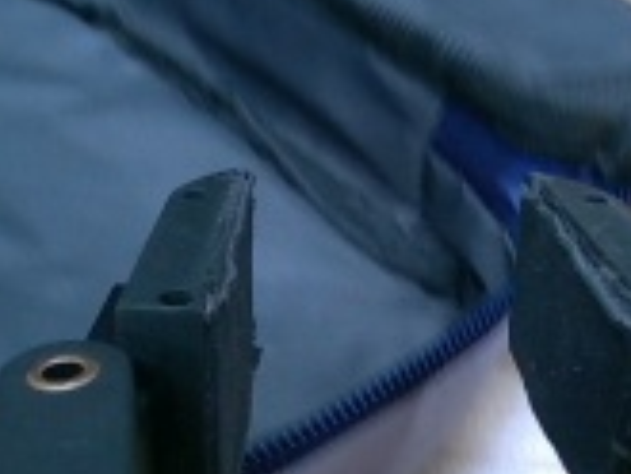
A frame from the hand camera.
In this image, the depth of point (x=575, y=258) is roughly 0.082 meters.
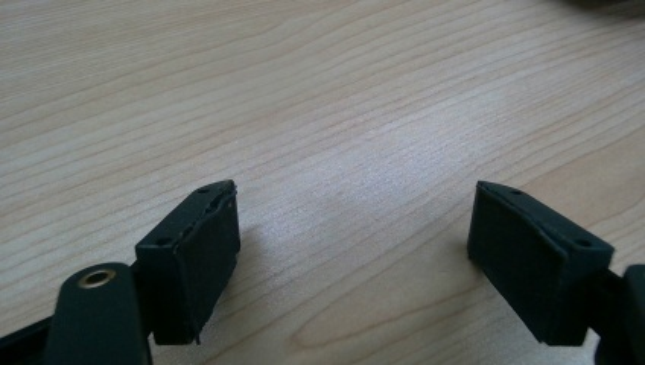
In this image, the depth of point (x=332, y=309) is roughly 0.097 meters.
